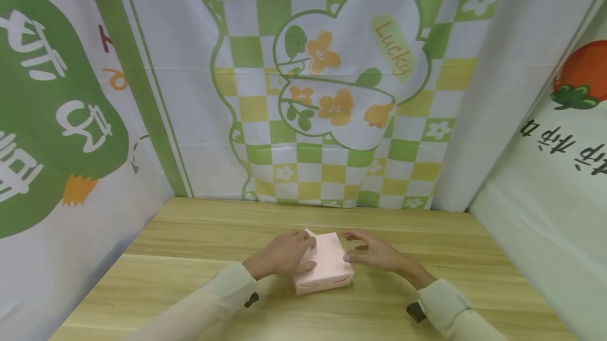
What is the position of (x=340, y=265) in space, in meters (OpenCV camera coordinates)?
(0.088, 0.230, 0.499)

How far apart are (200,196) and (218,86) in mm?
431

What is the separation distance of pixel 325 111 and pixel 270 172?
0.830ft

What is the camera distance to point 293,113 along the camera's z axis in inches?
23.72

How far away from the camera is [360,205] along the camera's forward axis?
78.1cm

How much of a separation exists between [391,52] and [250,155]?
44.4 cm

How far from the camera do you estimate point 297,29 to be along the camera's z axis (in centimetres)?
49.1

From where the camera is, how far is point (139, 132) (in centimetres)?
66.1

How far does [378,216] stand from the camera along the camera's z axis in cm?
70.9

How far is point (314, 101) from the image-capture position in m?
0.568

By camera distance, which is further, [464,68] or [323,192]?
[323,192]

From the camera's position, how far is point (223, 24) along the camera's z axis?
48.5 centimetres

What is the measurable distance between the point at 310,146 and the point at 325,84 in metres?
0.187

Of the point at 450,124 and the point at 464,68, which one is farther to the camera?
the point at 450,124

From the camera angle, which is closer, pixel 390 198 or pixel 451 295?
pixel 451 295

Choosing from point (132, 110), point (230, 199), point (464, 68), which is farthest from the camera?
point (230, 199)

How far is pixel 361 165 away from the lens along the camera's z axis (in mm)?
650

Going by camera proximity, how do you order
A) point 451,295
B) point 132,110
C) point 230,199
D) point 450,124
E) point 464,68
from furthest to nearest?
1. point 230,199
2. point 132,110
3. point 450,124
4. point 464,68
5. point 451,295

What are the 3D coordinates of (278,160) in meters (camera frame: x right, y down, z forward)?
(-0.062, -0.032, 0.670)

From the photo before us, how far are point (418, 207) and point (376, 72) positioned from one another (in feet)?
1.647

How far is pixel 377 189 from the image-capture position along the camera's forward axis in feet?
2.391

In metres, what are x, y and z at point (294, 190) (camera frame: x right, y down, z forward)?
(-0.017, 0.073, 0.728)

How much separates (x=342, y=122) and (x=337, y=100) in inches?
2.47
